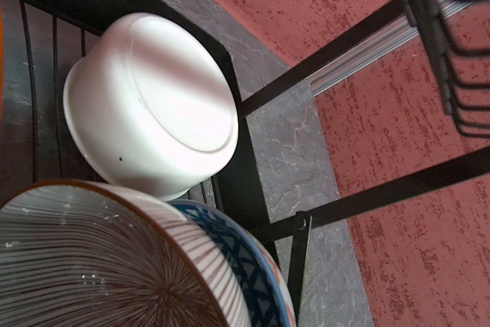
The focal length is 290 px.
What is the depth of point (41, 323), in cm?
12.6
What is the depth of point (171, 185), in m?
0.173
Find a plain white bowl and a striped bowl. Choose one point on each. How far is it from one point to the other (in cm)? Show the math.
Plain white bowl: at (148, 101), depth ≈ 15.4 cm
Striped bowl: at (111, 309), depth ≈ 13.7 cm
Gap across the image ≈ 9.6 cm
Depth gap = 15.4 - 13.7 = 1.7 cm
Straight-line distance = √(gap across the image² + depth gap²) = √(9.6² + 1.7²) = 9.7 cm
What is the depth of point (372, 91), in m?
0.624
